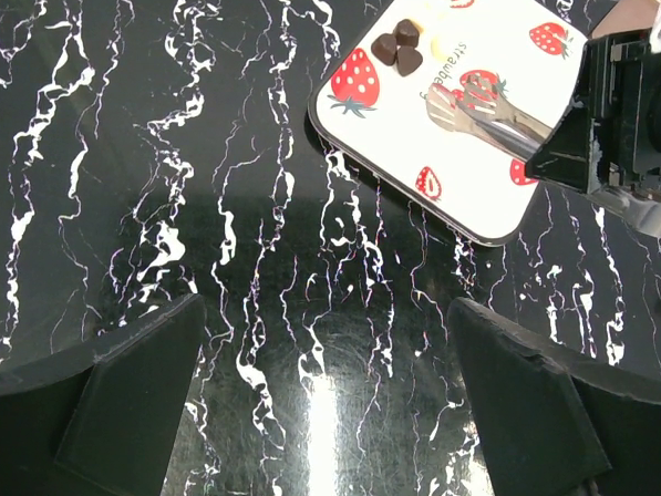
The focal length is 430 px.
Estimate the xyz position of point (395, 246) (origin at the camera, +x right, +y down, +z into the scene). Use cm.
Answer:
(6.7, -0.2, 44.4)

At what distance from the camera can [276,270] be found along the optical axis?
411mm

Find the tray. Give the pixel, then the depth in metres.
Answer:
(414, 135), 0.482 metres

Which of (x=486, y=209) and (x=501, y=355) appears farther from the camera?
(x=486, y=209)

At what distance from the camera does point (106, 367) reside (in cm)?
8.6

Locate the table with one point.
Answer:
[199,152]

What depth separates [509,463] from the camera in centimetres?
10.2

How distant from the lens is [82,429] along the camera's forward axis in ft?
0.257

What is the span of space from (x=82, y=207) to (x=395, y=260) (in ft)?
0.983

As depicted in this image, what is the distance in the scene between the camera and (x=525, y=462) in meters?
0.094

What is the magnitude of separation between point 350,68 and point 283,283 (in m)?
0.256

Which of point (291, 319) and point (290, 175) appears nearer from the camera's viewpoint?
point (291, 319)

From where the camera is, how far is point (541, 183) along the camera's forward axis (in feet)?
1.611

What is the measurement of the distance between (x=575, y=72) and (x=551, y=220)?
21.9 cm

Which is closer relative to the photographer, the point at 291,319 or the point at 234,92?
the point at 291,319

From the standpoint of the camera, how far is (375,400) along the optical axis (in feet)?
1.296

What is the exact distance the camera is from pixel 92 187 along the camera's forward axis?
398mm

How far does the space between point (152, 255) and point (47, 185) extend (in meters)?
0.115

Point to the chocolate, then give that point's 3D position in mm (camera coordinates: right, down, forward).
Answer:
(398, 47), at (80, -238, 513)

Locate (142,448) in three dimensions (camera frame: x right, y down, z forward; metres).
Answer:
(-0.046, 0.049, 0.103)
